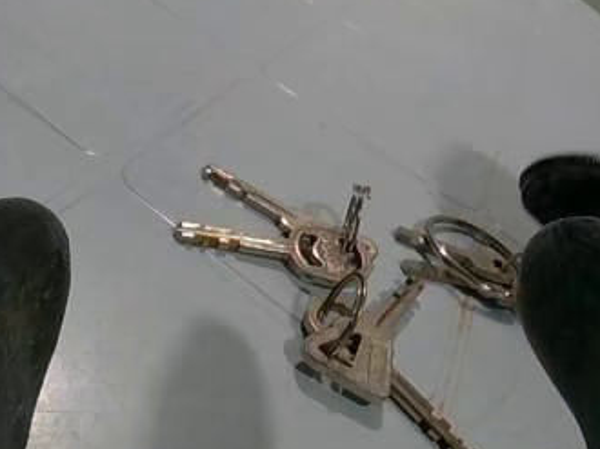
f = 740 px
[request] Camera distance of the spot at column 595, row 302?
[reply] 8.9 cm.
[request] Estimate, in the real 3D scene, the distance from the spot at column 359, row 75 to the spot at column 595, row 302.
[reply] 26.3 cm.
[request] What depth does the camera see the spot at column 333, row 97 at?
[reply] 31.0 cm.
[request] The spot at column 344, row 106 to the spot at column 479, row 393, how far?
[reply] 14.4 cm.
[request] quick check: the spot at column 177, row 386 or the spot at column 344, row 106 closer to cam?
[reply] The spot at column 177, row 386.
